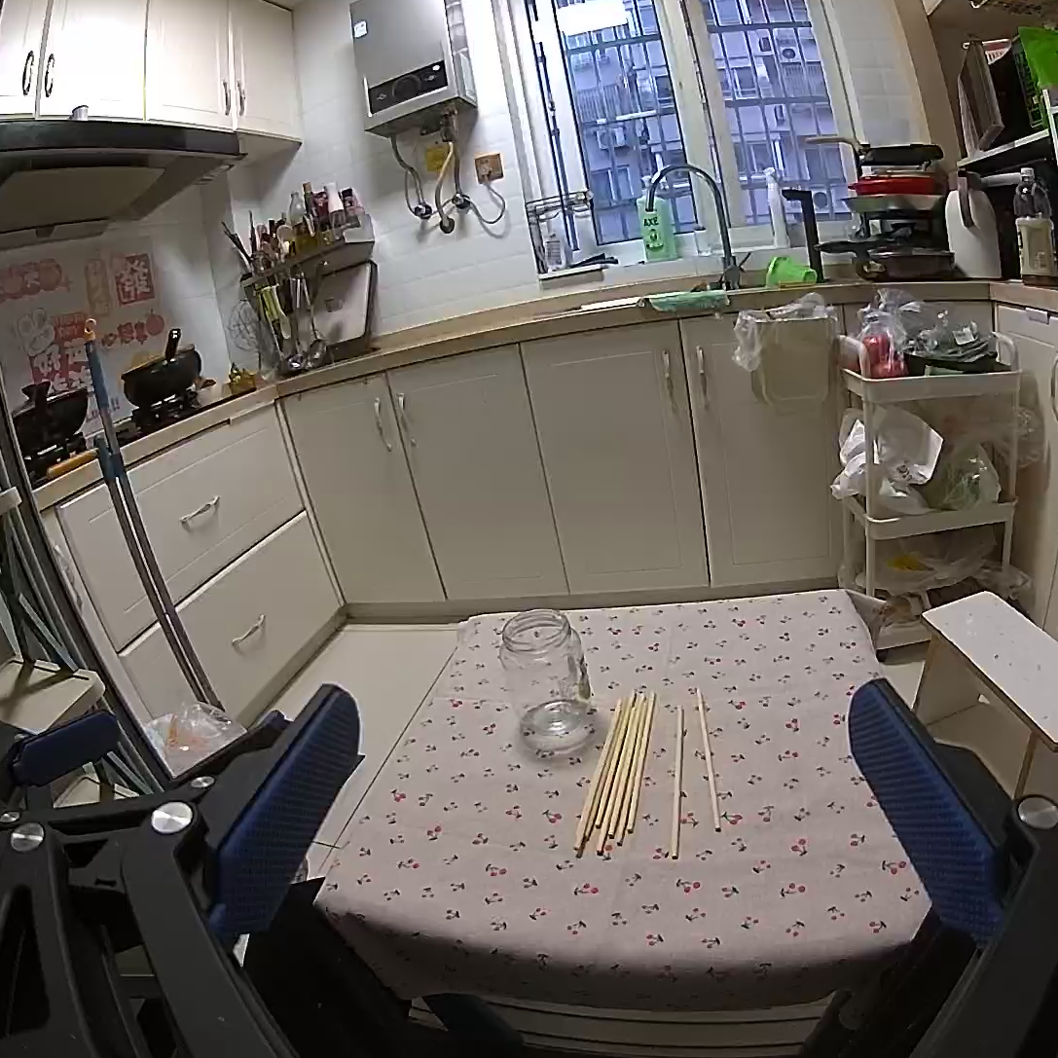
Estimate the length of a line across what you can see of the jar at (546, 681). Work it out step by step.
True span ≈ 8.1 cm
Opposite edges: (507, 690), (586, 673)
Span in the image = √((586 − 507)² + (690 − 673)²) = 81 px
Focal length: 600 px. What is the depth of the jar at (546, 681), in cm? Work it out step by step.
Distance from the camera = focal length × true span ÷ span in the image = 600 × 8.1 ÷ 81 = 60.0 cm
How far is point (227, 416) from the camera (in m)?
1.31
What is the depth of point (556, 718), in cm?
59.1
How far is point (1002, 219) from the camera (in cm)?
112.3
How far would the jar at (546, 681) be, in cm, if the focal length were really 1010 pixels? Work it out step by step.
Distance from the camera = focal length × true span ÷ span in the image = 1010 × 8.1 ÷ 81 = 101.0 cm
